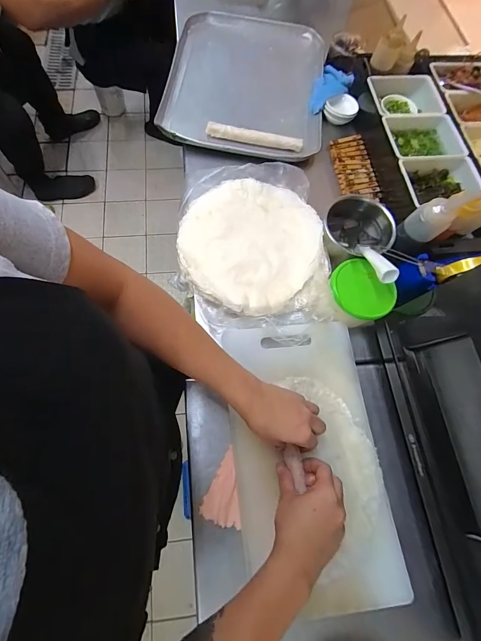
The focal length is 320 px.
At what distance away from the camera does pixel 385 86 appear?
2.141ft

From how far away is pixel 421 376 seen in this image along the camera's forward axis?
0.553m

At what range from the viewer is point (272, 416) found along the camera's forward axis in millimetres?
416

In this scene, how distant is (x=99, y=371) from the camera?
0.660 feet

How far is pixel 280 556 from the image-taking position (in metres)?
0.382

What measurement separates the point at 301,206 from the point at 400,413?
1.269 ft

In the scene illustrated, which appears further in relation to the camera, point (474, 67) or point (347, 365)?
point (474, 67)

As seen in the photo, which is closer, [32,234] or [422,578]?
[32,234]

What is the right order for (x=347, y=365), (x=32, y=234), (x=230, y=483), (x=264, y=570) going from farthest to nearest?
1. (x=347, y=365)
2. (x=230, y=483)
3. (x=264, y=570)
4. (x=32, y=234)

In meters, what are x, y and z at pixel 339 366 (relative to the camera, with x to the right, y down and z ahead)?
(0.152, 0.067, 0.545)

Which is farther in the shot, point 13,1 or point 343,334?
point 13,1

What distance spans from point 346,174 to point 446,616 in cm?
70.4

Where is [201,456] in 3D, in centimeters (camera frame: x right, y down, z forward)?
(-6.2, 19.5, 49.8)

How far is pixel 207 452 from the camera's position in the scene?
1.639 feet

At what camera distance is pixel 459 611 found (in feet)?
1.585

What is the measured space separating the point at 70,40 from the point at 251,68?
39.60 inches

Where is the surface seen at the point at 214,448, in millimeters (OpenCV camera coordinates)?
(-44, 183, 501)

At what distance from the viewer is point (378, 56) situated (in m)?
0.620

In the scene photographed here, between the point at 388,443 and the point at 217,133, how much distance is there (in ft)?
2.138

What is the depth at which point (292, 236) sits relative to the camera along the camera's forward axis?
571 mm

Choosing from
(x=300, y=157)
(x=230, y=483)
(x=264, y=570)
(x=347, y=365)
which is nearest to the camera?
(x=264, y=570)

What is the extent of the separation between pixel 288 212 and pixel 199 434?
1.340 feet

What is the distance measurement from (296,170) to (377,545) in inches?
23.81
